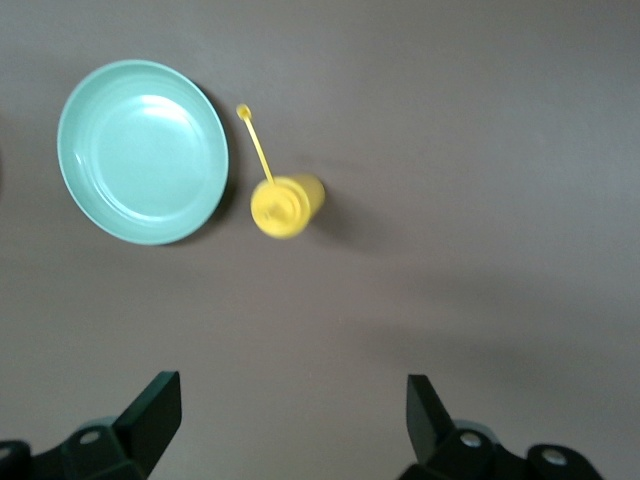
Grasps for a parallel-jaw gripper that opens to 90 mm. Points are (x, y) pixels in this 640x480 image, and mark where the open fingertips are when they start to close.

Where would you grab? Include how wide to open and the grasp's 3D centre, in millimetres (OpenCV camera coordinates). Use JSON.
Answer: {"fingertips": [[248, 189], [325, 206]], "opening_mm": 67, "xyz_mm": [-30, -37, 323]}

